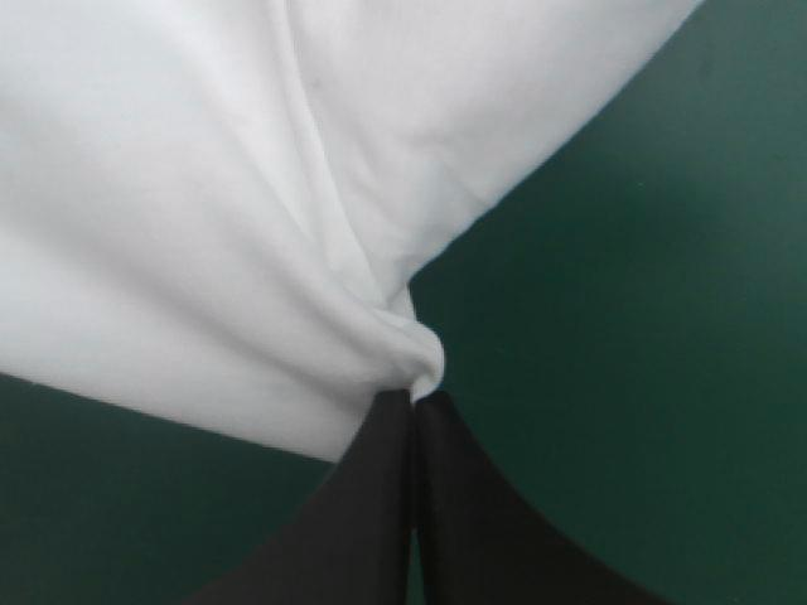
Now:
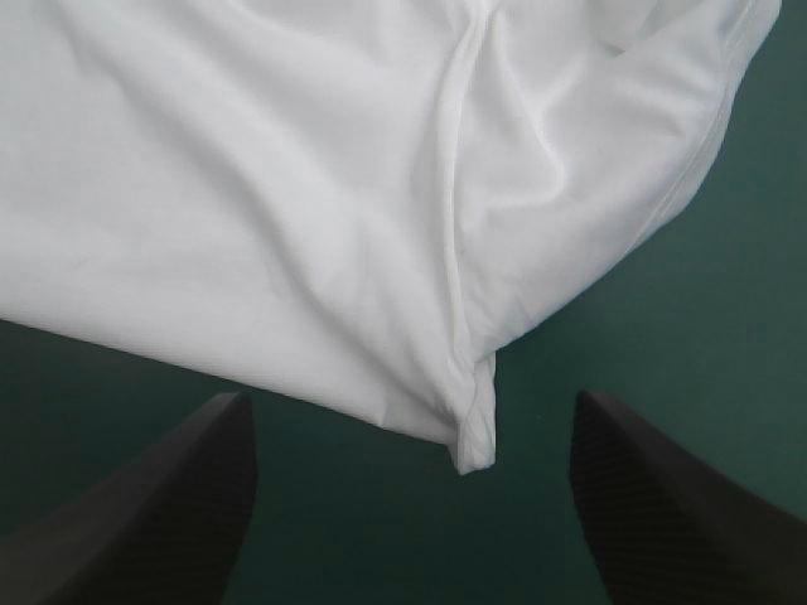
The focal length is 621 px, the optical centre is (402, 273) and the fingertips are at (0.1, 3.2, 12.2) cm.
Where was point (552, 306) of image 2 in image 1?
[525, 167]
